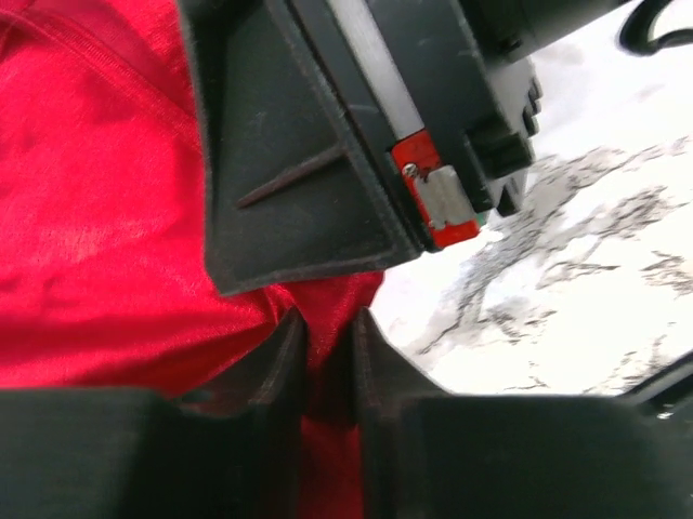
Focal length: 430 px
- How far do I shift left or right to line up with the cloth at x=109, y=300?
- Maybe 7.4 cm to the left.
